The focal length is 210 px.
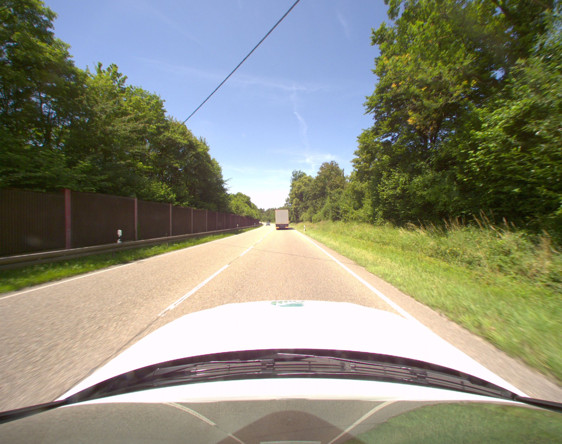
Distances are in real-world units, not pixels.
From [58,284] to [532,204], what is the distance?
1346 centimetres

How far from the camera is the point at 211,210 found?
27828 millimetres

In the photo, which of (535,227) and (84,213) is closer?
(535,227)

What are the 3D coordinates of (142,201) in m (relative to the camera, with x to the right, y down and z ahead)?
(-9.11, -1.20, 13.46)

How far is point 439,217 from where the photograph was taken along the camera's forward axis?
10.7 meters

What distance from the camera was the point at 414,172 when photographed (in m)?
11.8

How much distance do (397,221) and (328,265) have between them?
10.7m

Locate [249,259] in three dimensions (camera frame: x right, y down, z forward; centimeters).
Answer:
(-144, 157, 864)

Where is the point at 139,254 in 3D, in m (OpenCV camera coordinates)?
(-6.83, 1.56, 9.90)

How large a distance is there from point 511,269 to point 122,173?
17.6 metres

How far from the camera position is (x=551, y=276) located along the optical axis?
458 centimetres

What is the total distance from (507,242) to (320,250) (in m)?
6.77

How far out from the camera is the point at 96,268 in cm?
737

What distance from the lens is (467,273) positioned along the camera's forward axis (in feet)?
18.2

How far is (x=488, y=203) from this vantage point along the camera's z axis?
303 inches

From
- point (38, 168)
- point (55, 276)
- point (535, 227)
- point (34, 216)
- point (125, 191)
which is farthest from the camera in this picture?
point (125, 191)

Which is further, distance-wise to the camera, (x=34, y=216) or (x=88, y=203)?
(x=88, y=203)

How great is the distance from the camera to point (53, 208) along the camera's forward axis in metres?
8.26

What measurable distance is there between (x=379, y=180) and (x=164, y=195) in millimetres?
16600

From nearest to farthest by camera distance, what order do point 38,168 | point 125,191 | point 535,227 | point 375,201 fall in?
point 535,227
point 38,168
point 125,191
point 375,201

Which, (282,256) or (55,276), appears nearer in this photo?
(55,276)

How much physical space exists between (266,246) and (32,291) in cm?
962

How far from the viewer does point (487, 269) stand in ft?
18.4
